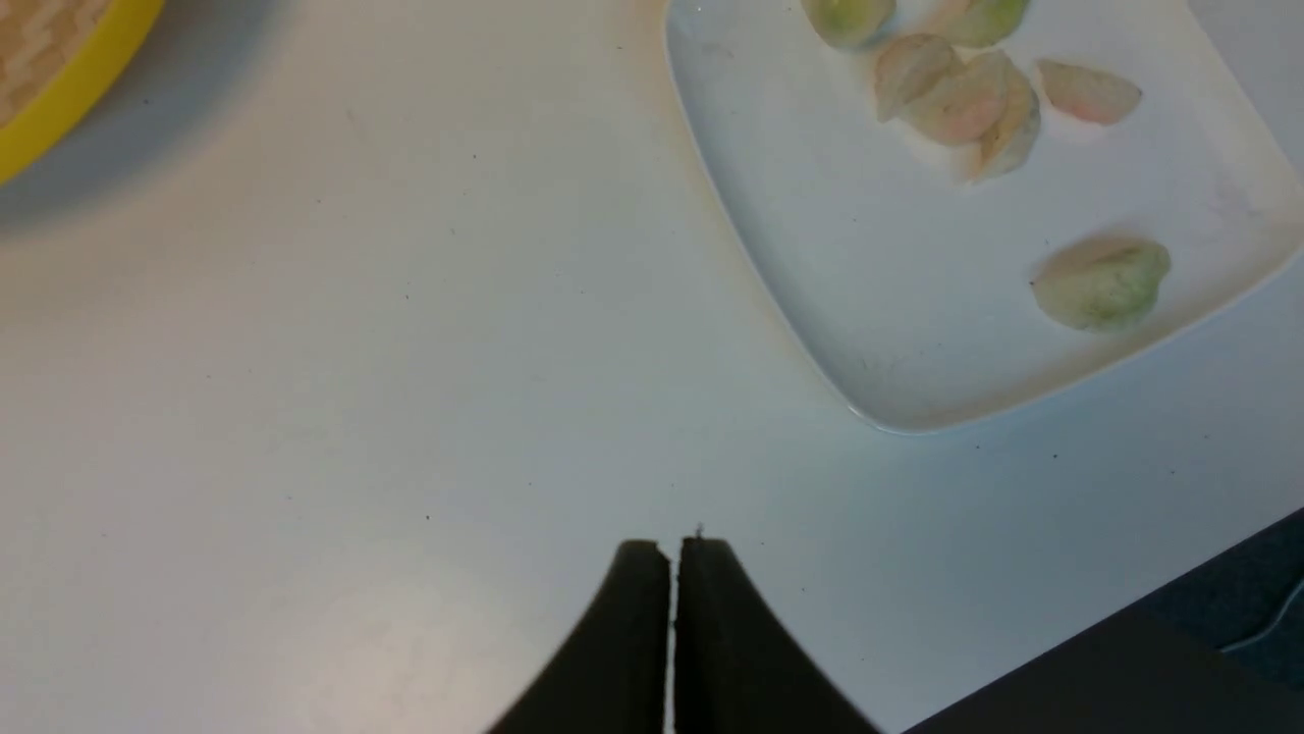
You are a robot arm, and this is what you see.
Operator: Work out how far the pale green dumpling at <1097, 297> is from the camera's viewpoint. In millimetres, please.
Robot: roughly 392 mm
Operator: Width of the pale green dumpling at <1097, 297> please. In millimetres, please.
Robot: roughly 33 mm
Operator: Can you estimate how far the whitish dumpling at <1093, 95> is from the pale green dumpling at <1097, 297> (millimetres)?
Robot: roughly 99 mm
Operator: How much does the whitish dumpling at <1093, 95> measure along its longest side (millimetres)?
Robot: roughly 43 mm
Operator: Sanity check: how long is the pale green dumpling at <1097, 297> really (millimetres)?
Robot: roughly 54 mm
